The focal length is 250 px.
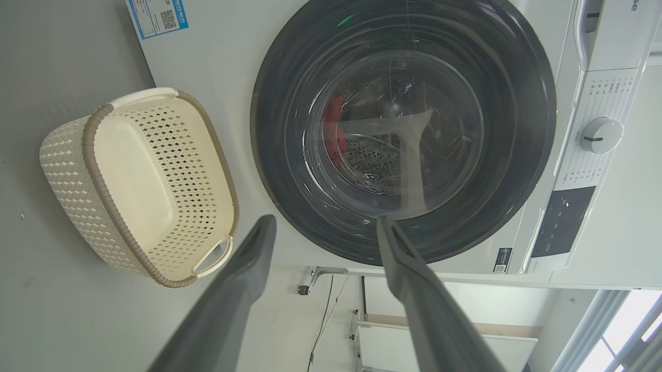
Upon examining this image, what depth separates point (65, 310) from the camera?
33.2 centimetres

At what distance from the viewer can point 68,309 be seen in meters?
0.334

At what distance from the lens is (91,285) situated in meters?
0.368

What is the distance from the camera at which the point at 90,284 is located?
36.6 cm
